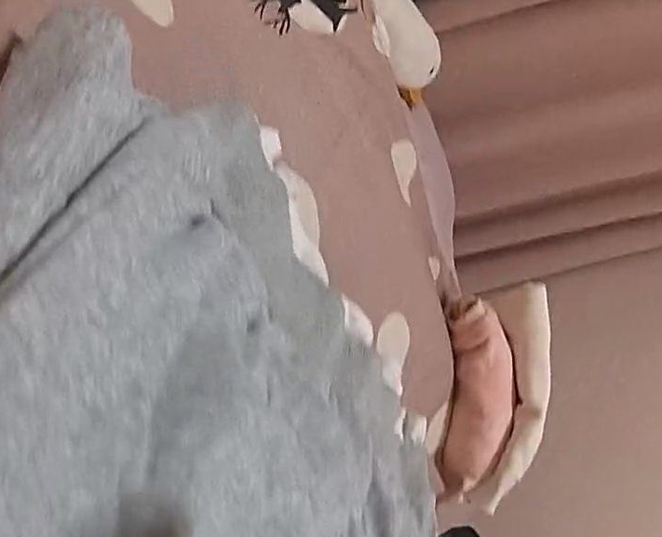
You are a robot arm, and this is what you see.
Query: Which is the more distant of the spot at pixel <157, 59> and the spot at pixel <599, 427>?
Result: the spot at pixel <599, 427>
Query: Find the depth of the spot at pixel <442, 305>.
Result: 25.8 inches
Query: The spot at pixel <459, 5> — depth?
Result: 41.8 inches
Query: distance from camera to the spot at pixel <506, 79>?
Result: 47.5 inches
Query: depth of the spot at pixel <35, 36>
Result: 6.1 inches
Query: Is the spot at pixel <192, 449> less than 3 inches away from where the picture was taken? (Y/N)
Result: N
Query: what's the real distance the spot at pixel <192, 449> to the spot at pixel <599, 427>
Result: 53.0 inches
